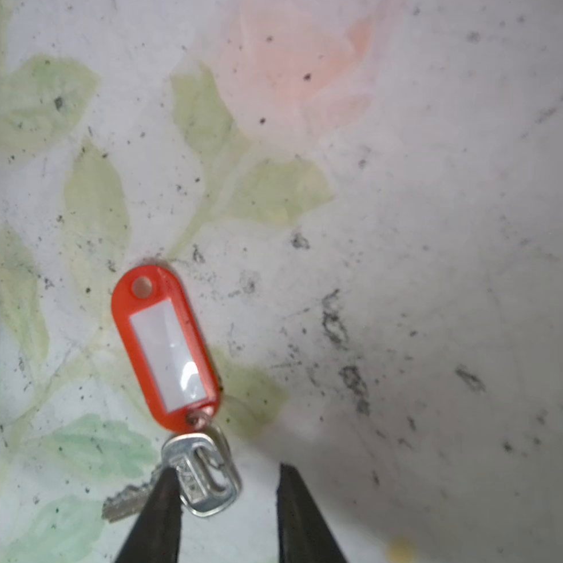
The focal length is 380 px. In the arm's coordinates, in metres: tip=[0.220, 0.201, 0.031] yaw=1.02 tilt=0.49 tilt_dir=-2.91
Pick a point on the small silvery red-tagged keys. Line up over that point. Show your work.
Small silvery red-tagged keys: pixel (205, 480)
Going straight down, the gripper lands at: (247, 443)
Error right in the picture ≈ -0.014 m
Error up in the picture ≈ -0.014 m
Picture right, in the arm's axes = (cos(yaw), sin(yaw)) = (cos(1.02), sin(1.02)) = (0.523, 0.852)
Picture up, in the arm's axes = (-sin(yaw), cos(yaw)) = (-0.852, 0.523)
Move = error right × picture right + error up × picture up = -0.014 × (0.523, 0.852) + (-0.014) × (-0.852, 0.523) = (0.005, -0.019) m
New position = tip + move = (0.220, 0.201) + (0.005, -0.019) = (0.225, 0.182) m
Length of the move = √(0.005² + (-0.019)²) = 0.01965 m
Already lined up (within 0.02 m)? 0.01965 < 0.02, so yes
